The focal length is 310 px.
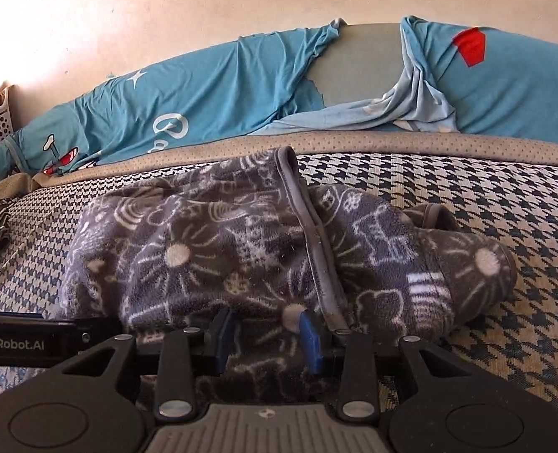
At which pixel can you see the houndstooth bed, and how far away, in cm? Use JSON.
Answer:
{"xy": [453, 189], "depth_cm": 27.6}

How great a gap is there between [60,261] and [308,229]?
0.33 meters

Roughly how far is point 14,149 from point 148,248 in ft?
2.68

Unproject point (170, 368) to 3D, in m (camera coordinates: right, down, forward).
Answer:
(-0.026, 0.035, 0.068)

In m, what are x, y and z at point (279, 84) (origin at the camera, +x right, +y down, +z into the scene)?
(0.002, -0.198, 0.402)

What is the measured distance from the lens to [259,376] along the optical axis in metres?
0.14

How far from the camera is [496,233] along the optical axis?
8.54 inches

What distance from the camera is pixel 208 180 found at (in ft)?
0.84

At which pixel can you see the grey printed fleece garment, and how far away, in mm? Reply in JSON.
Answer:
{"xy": [264, 247], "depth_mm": 183}

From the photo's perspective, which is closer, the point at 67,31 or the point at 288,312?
the point at 288,312

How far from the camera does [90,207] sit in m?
0.24

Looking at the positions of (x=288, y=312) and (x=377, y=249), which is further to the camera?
(x=377, y=249)

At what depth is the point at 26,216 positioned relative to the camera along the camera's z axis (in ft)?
1.57

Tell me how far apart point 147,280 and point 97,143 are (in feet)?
1.73

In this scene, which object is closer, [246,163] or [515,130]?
[246,163]

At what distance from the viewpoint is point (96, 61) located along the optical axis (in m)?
0.56

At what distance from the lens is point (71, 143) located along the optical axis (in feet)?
1.90

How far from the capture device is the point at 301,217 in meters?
0.20

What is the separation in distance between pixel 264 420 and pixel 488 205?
28.6 cm
